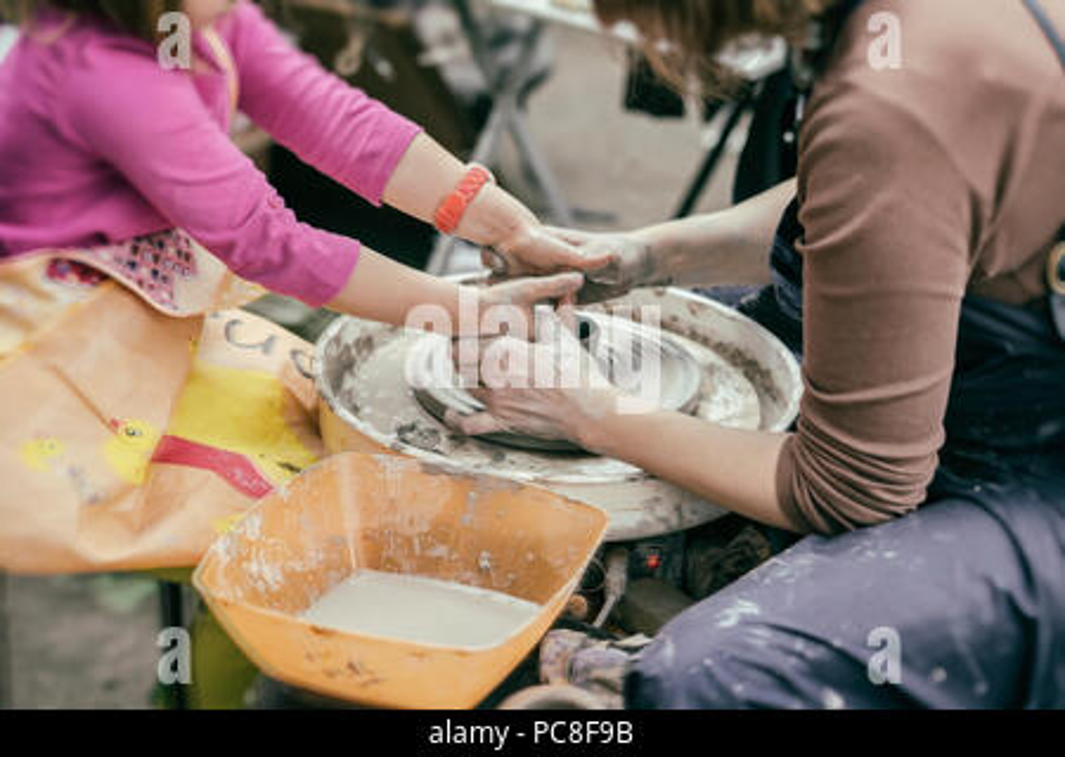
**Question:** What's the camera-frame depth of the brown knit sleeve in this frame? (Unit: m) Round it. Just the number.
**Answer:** 1.2

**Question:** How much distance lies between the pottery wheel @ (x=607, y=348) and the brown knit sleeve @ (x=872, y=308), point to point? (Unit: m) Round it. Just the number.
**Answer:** 0.4

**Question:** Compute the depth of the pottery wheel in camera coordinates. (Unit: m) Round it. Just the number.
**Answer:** 1.6

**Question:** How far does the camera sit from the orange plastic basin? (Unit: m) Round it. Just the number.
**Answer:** 1.4

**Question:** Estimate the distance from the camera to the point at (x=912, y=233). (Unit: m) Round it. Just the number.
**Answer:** 1.2

